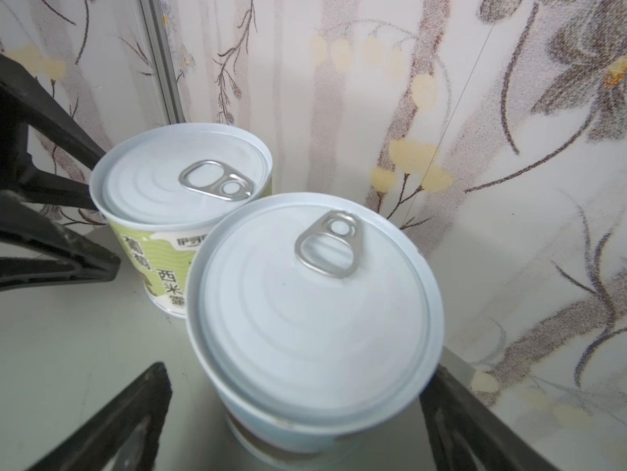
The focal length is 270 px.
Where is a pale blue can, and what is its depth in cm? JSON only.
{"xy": [314, 305], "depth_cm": 7.7}
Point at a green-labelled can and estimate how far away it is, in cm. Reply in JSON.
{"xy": [167, 195], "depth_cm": 10.8}
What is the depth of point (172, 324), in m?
0.133
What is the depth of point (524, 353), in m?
0.356
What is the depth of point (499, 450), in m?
0.060
